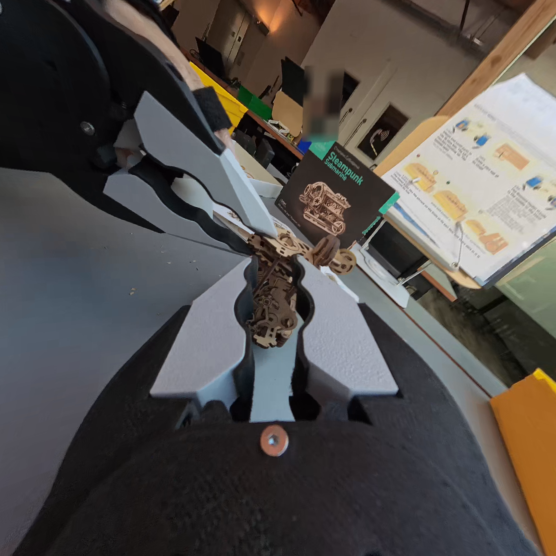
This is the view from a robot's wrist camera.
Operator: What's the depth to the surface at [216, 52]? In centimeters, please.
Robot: about 192.6 cm
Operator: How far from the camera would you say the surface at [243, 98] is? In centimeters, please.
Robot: about 205.6 cm
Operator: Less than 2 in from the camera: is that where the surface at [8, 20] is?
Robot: no
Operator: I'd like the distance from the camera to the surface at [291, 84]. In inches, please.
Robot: about 74.3 in
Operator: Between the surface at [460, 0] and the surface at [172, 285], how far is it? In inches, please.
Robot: about 213.6 in
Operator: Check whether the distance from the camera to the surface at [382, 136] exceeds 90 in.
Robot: yes
